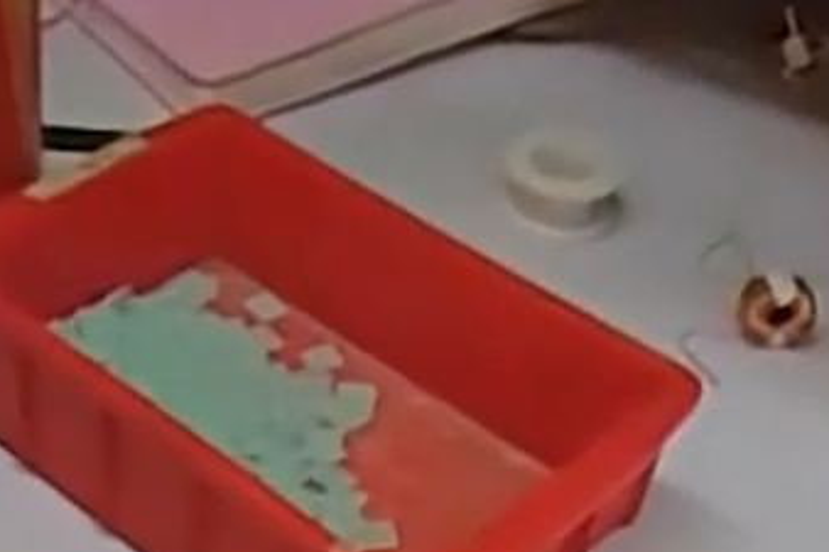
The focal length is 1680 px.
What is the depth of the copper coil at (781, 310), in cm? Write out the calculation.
Edge pixels: (735, 310), (817, 310)
True span ≈ 2.9 cm
Apparent span = 817 − 735 = 82 px
Depth = focal length × true span ÷ apparent span = 1680 × 2.9 ÷ 82 = 59.4 cm
